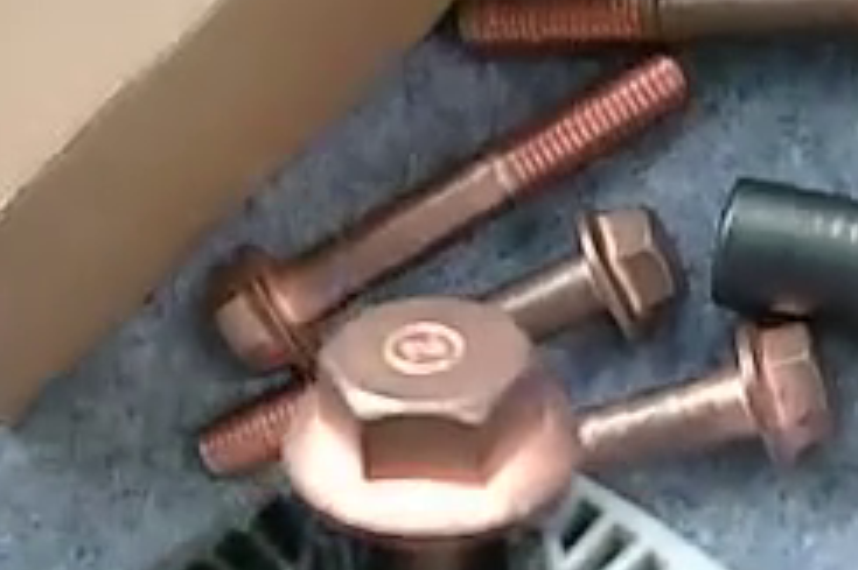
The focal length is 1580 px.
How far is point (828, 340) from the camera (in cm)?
21.6
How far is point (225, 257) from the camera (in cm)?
24.2
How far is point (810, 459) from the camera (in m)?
0.215
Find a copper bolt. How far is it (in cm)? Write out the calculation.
Location: (267, 302)
Edge pixels: (226, 337), (606, 80)
Size in pixels = √((606 − 226)² + (337 − 80)²) = 459 px
Physical size ≈ 6.5 cm
Depth = focal length × physical size / size in pixels = 1580 × 6.5 / 459 = 22.4 cm
